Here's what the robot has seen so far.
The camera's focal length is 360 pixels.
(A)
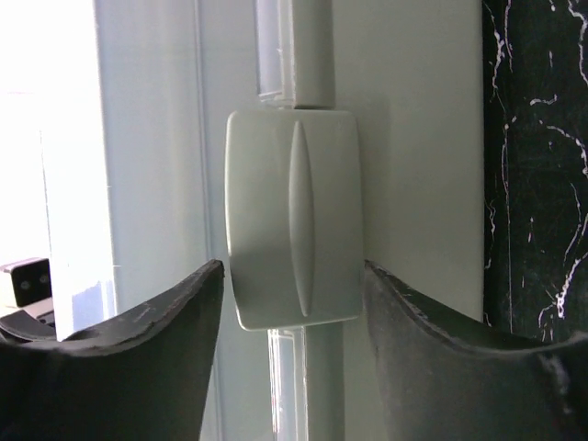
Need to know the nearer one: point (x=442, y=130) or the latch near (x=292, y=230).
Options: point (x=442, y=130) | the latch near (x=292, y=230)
the latch near (x=292, y=230)

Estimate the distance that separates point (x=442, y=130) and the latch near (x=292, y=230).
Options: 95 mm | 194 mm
95 mm

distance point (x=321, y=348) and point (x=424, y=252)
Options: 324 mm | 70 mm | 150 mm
70 mm

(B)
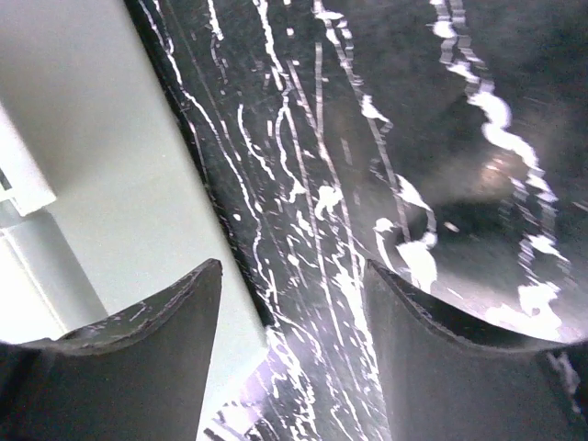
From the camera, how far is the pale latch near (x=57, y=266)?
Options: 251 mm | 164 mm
164 mm

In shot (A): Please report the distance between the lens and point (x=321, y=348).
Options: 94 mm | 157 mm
157 mm

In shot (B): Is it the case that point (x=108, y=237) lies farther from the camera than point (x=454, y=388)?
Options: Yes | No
Yes

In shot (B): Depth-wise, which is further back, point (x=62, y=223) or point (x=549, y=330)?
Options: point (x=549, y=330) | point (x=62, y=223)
point (x=62, y=223)

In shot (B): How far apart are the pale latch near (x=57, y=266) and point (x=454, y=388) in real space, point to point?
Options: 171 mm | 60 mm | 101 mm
171 mm

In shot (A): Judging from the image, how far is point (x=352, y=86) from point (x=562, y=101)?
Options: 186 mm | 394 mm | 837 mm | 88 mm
88 mm

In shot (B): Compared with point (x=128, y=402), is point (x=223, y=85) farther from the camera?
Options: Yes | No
Yes

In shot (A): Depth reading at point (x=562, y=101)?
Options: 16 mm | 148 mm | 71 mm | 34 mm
148 mm

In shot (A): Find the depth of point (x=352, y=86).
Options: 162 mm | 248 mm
162 mm

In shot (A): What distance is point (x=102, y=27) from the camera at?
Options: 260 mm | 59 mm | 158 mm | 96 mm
158 mm

